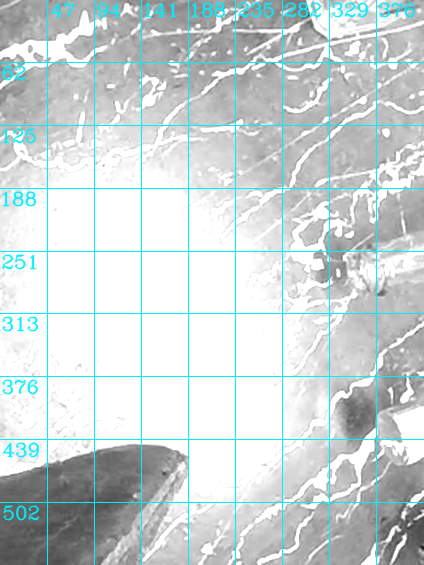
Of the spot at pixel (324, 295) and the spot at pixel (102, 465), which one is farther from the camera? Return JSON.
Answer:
{"estimate": "spot at pixel (324, 295)"}
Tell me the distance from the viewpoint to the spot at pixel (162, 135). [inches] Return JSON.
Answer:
{"estimate_in": 17.8}
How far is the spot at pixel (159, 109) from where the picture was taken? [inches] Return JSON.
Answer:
{"estimate_in": 17.8}
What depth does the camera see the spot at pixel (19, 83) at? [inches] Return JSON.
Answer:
{"estimate_in": 16.9}
